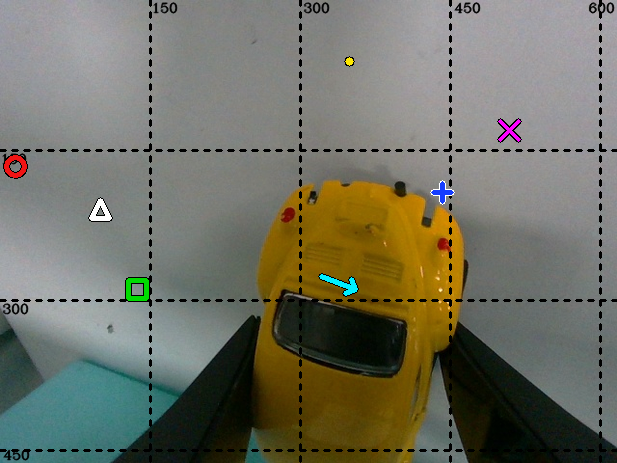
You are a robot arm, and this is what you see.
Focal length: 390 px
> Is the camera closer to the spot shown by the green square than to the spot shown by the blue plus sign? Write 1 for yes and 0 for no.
0
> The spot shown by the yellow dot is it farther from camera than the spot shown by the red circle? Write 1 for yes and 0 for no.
0
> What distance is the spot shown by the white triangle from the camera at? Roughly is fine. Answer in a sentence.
It's 14 centimeters away.
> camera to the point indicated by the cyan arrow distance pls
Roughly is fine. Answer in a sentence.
The point indicated by the cyan arrow sits about 7 centimeters away.
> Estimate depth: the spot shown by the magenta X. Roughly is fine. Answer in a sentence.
I'd estimate 8 centimeters.
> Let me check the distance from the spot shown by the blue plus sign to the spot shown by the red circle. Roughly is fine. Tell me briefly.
roughly 16 centimeters
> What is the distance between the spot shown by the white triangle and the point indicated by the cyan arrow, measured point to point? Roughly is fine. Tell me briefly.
Close to 11 centimeters.
